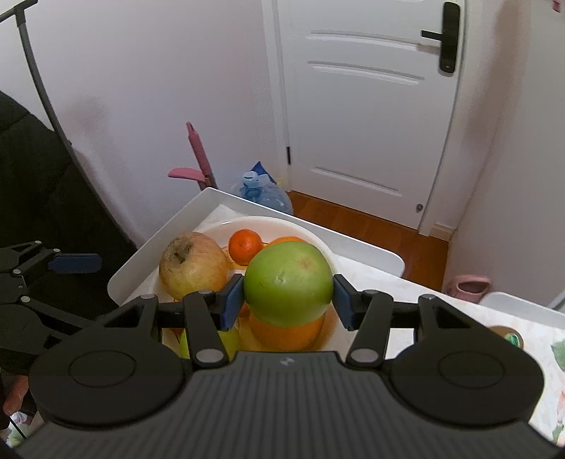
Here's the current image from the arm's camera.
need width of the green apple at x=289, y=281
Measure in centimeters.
4.3 cm
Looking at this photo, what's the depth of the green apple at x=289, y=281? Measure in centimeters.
11.6 cm
